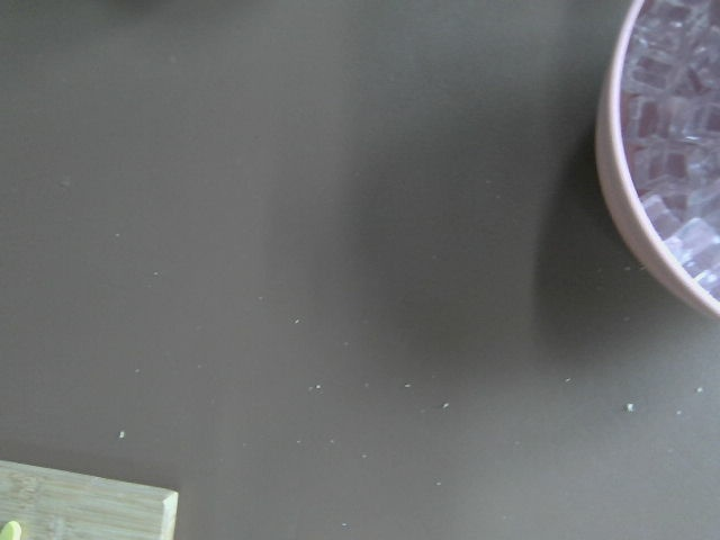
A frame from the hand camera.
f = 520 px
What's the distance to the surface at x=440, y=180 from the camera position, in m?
Approximately 0.304 metres.

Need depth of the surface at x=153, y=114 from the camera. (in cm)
Approximately 32.7 centimetres.

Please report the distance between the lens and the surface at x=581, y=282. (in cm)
Approximately 29.2 centimetres.

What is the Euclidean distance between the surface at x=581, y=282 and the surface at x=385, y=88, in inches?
Approximately 6.3 inches.

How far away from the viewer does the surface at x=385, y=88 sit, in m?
Approximately 0.311 metres.

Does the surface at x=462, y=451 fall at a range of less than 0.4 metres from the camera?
Yes.

